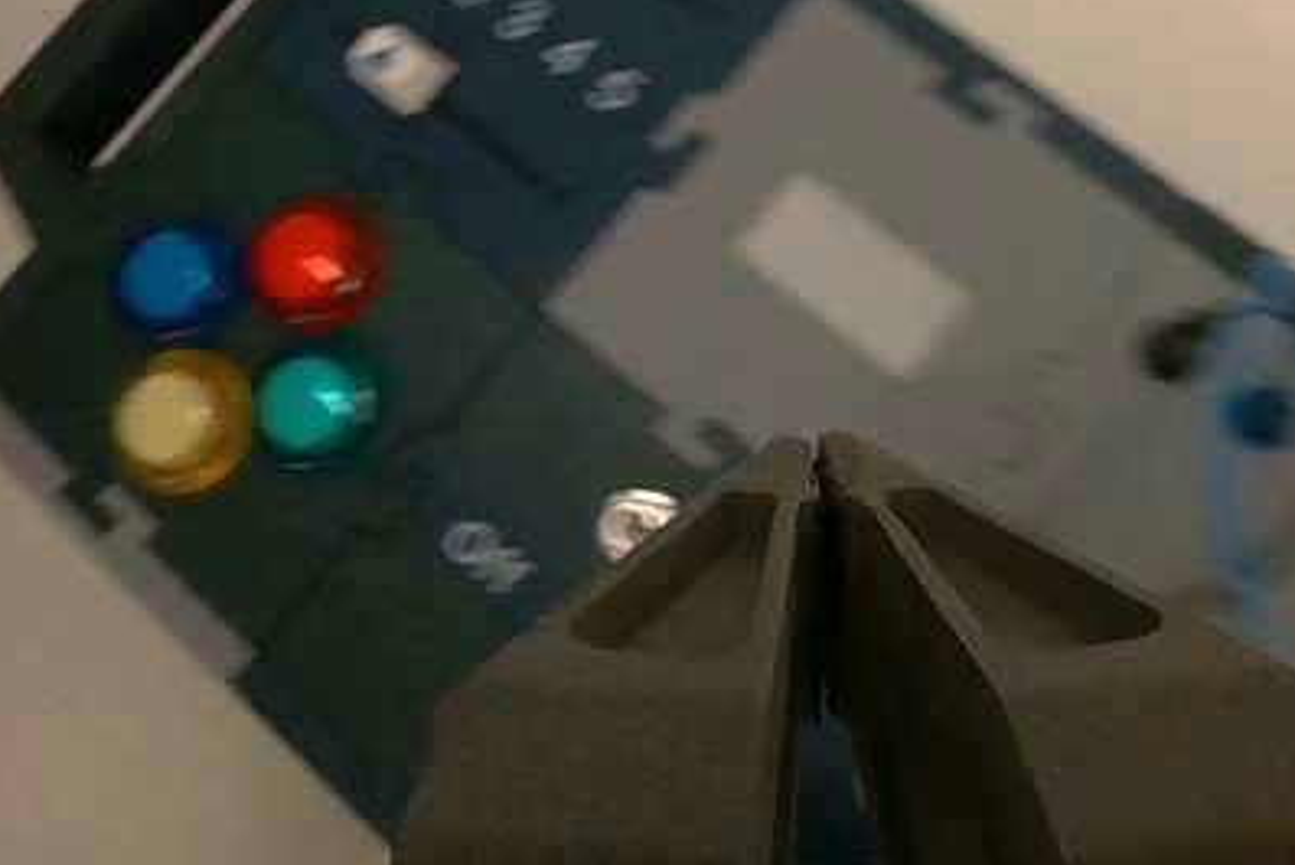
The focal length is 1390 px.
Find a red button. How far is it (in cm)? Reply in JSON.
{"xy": [318, 243], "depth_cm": 31.8}
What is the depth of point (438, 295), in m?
0.320
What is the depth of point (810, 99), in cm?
31.9
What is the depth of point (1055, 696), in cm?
8.0
